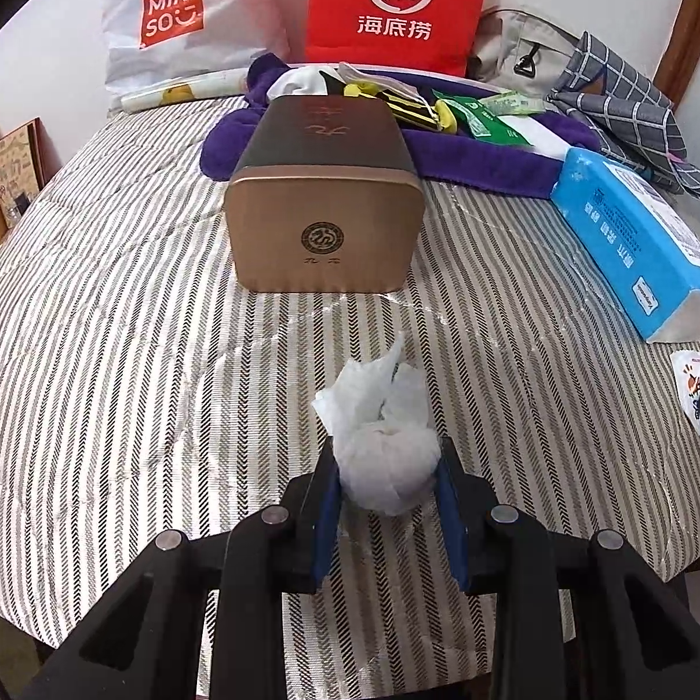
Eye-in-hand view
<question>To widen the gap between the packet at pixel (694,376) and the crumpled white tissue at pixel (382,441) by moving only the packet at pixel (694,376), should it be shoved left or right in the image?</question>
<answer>right</answer>
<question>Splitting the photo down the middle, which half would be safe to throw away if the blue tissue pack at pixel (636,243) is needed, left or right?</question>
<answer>left</answer>
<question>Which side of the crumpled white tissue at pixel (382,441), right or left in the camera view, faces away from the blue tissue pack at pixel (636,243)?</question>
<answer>left</answer>
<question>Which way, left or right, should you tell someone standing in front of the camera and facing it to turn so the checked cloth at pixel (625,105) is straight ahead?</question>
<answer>left</answer>
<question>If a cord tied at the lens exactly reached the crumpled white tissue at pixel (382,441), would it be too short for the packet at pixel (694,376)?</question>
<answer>yes</answer>
